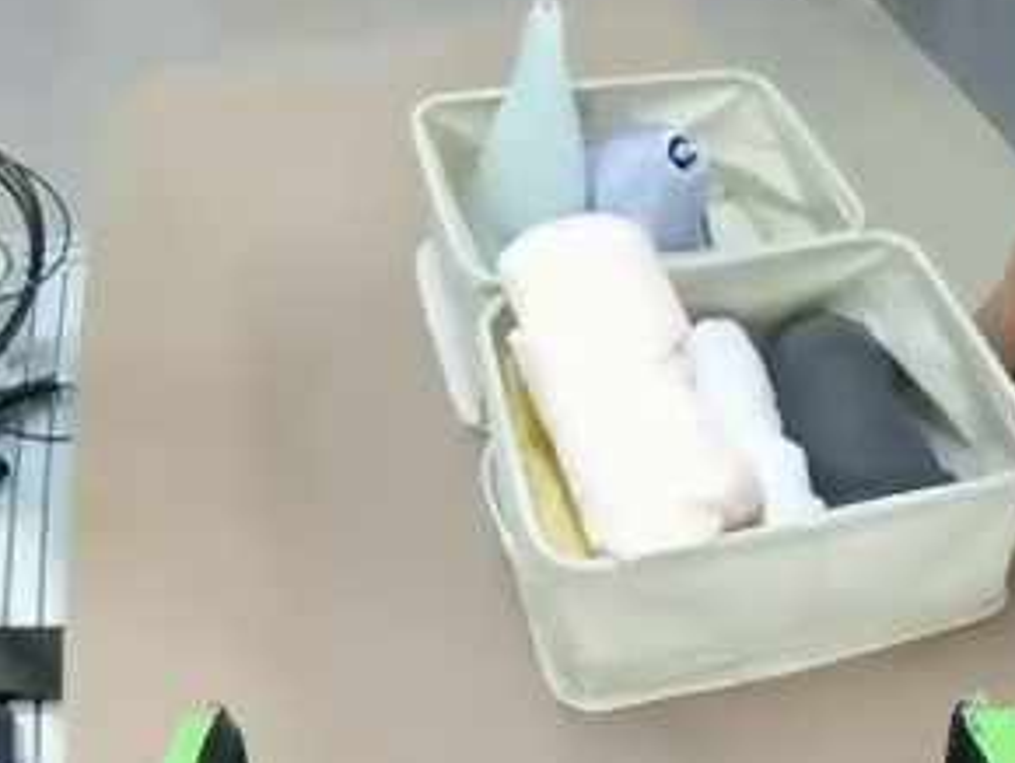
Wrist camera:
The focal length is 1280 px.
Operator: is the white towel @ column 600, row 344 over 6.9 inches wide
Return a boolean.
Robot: False
